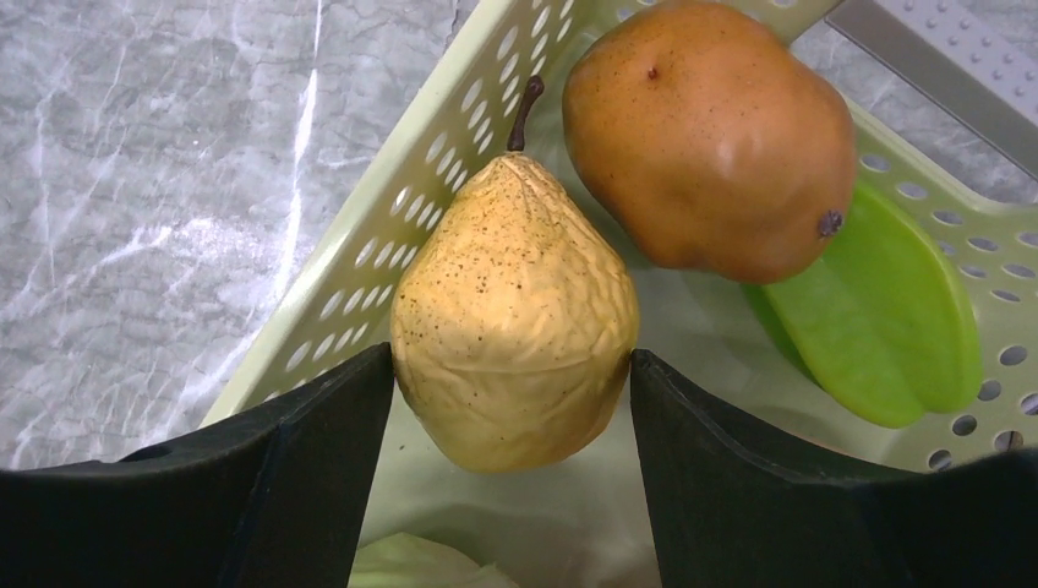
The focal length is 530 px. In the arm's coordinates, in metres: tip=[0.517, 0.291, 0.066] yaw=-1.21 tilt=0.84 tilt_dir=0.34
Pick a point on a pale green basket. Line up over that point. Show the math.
Pale green basket: pixel (524, 37)
Going straight down, the gripper lands at: (508, 358)
Error right in the picture ≈ 0.004 m
Error up in the picture ≈ 0.083 m
Picture right, in the arm's axes = (cos(yaw), sin(yaw)) = (cos(-1.21), sin(-1.21)) = (0.353, -0.936)
Picture up, in the arm's axes = (-sin(yaw), cos(yaw)) = (0.936, 0.353)
Move = error right * picture right + error up * picture up = 0.004 * (0.353, -0.936) + 0.083 * (0.936, 0.353) = (0.079, 0.026) m
Goal = tip + move = (0.517, 0.291) + (0.079, 0.026) = (0.596, 0.317) m
Length of the move = sqrt(0.079^2 + 0.026^2) = 0.083 m
Lined up before the move (within 0.02 m)? 0.083 >= 0.02, so no
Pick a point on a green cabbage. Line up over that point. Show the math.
Green cabbage: pixel (405, 562)
Going straight down, the gripper lands at: (508, 358)
Error right in the picture ≈ -0.032 m
Error up in the picture ≈ -0.064 m
Picture right, in the arm's axes = (cos(yaw), sin(yaw)) = (cos(-1.21), sin(-1.21)) = (0.353, -0.936)
Picture up, in the arm's axes = (-sin(yaw), cos(yaw)) = (0.936, 0.353)
Move = error right * picture right + error up * picture up = -0.032 * (0.353, -0.936) + (-0.064) * (0.936, 0.353) = (-0.071, 0.007) m
Goal = tip + move = (0.517, 0.291) + (-0.071, 0.007) = (0.446, 0.298) m
Length of the move = sqrt((-0.071)^2 + 0.007^2) = 0.071 m
Lined up before the move (within 0.02 m)? 0.071 >= 0.02, so no
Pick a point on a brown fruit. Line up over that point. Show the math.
Brown fruit: pixel (708, 128)
Going straight down, the gripper lands at: (508, 358)
Error right in the picture ≈ 0.047 m
Error up in the picture ≈ 0.057 m
Picture right, in the arm's axes = (cos(yaw), sin(yaw)) = (cos(-1.21), sin(-1.21)) = (0.353, -0.936)
Picture up, in the arm's axes = (-sin(yaw), cos(yaw)) = (0.936, 0.353)
Move = error right * picture right + error up * picture up = 0.047 * (0.353, -0.936) + 0.057 * (0.936, 0.353) = (0.070, -0.024) m
Goal = tip + move = (0.517, 0.291) + (0.070, -0.024) = (0.587, 0.267) m
Length of the move = sqrt(0.070^2 + (-0.024)^2) = 0.074 m
Lined up before the move (within 0.02 m)? 0.074 >= 0.02, so no
